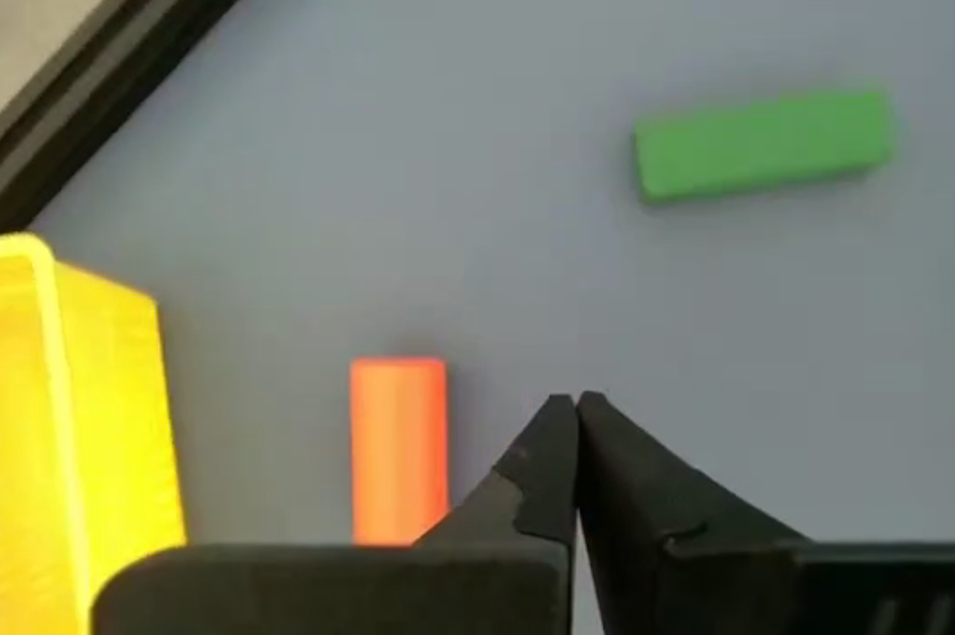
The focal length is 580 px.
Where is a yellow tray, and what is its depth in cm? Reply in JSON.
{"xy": [108, 510], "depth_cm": 17.4}
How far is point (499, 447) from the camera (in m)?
0.203
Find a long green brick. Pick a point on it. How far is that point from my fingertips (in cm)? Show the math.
Where the fingertips would meet: pixel (579, 419), depth ≈ 11.0 cm
Long green brick: pixel (810, 135), depth ≈ 17.3 cm
Ahead = object depth - fingertip depth = 17.3 - 11.0 = 6.3 cm
Right of the fingertips ≈ 7.5 cm
Down from the fingertips ≈ -7.4 cm
Distance = sqrt(ahead^2 + right^2 + down^2) = sqrt(6.3^2 + 7.5^2 + (-7.4)^2) = 12.3 cm
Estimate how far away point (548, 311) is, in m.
0.199
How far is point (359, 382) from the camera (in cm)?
18.1
